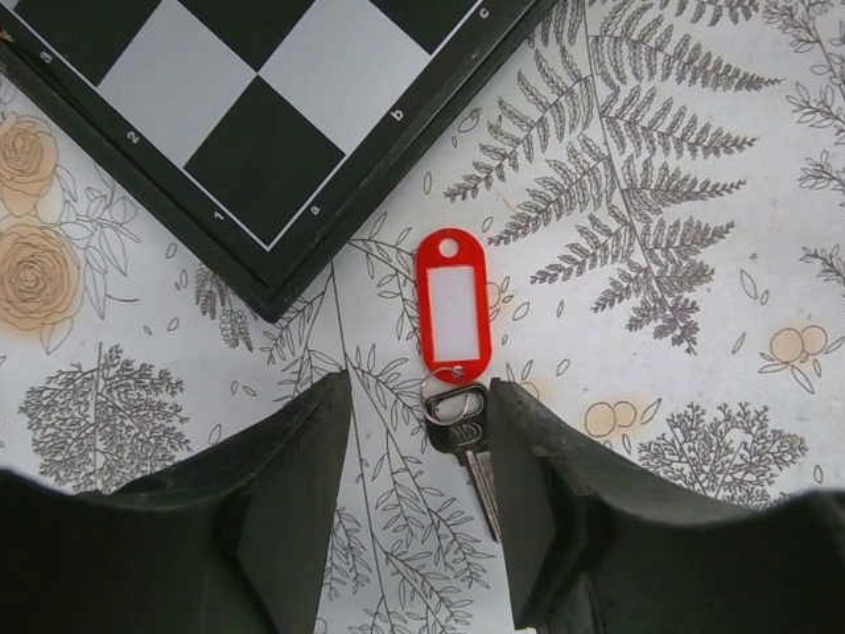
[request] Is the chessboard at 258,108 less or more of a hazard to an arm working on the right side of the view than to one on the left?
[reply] less
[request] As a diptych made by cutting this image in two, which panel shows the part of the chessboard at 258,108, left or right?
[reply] left
